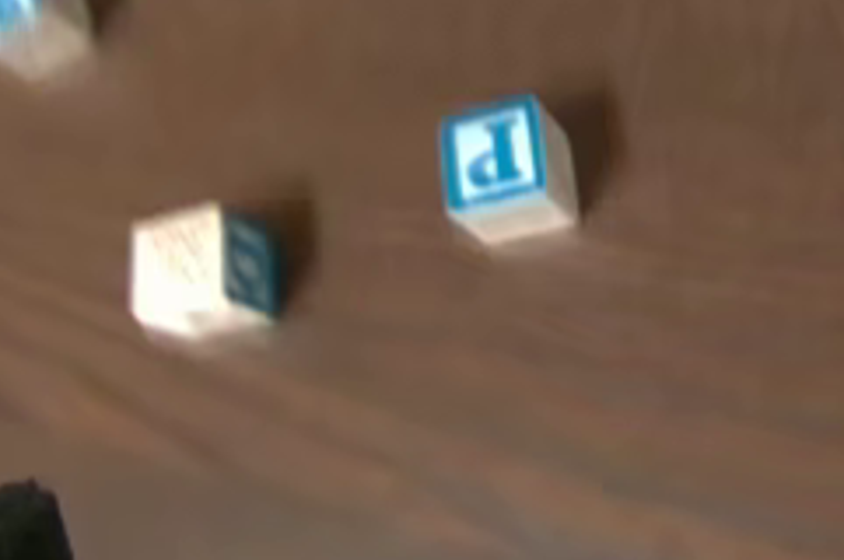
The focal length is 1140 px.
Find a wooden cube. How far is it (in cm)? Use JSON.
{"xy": [506, 152], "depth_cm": 31.4}
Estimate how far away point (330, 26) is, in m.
0.388
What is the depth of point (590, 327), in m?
0.321
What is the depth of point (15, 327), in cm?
38.1
